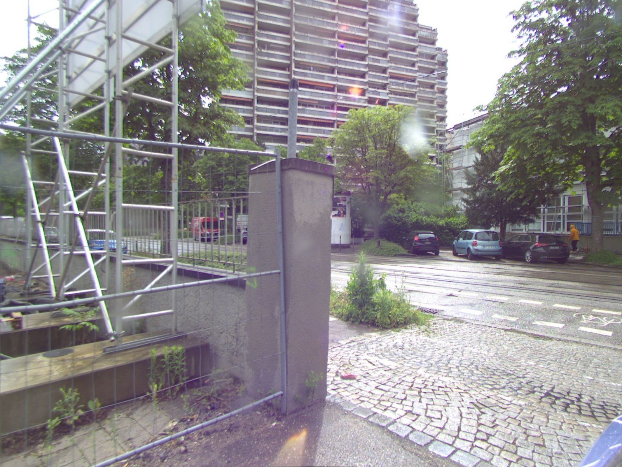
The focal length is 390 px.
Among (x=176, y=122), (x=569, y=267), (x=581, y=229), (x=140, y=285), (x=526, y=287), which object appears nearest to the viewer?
(x=176, y=122)

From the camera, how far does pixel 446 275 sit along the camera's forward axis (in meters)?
12.8

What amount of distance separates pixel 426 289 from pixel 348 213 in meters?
19.0

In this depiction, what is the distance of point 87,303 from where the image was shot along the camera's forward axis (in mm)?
6732

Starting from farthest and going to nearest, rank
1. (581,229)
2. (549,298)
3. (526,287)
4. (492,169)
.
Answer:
(581,229) → (492,169) → (526,287) → (549,298)

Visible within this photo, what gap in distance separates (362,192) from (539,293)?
2264cm

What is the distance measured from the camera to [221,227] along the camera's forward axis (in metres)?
4.15

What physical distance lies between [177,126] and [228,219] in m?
1.03

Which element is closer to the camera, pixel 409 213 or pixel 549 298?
pixel 549 298

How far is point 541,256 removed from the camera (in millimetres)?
17927

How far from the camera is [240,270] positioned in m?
3.38

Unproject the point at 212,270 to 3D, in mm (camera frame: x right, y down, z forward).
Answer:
(-1036, 375, 4068)

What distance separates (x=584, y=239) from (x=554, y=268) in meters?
14.4

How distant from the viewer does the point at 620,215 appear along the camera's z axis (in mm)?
28646

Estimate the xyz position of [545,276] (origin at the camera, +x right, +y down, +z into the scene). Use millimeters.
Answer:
(7703, 1351, 12585)

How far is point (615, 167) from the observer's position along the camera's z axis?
17737mm

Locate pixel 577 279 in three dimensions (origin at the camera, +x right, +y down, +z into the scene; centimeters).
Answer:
(828, 138, 1190)

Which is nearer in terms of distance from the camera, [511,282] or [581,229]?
[511,282]

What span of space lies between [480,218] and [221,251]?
2507cm

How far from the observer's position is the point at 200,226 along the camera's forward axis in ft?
14.6

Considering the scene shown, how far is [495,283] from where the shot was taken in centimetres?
1095

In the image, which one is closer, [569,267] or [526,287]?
[526,287]

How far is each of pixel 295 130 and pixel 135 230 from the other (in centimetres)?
361
